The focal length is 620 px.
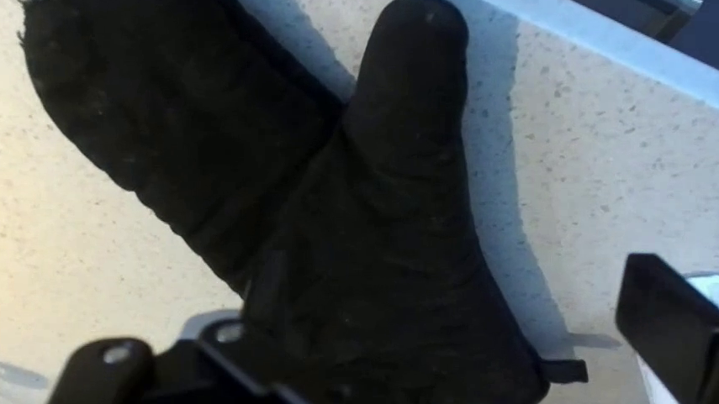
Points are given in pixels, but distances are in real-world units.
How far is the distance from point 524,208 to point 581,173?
0.117 ft

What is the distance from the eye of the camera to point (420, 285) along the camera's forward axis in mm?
327

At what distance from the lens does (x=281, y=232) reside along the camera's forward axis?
29.5 centimetres

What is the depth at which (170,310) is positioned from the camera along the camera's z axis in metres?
0.424

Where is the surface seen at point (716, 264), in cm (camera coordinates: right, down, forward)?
(20.5, 3.6, 36.3)

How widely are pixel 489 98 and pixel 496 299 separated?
0.125m

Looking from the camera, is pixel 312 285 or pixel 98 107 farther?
pixel 312 285

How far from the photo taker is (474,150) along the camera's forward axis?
31.2 cm

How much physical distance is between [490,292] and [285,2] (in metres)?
0.194

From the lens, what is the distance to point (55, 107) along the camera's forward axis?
0.790 ft

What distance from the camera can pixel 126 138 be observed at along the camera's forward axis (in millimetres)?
245

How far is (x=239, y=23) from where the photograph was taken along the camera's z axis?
0.241 meters

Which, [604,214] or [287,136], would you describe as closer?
[287,136]

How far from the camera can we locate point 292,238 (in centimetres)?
29.8

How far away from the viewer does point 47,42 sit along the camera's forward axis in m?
0.223

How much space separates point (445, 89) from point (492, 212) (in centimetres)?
11.6

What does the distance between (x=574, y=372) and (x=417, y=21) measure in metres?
0.271

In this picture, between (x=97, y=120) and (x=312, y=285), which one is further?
(x=312, y=285)

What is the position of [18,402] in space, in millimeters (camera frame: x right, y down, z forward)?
(-307, 181, 543)

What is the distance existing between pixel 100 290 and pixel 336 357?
17.2cm

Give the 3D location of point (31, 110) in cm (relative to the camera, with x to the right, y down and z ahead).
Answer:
(-16.3, -4.6, 30.1)
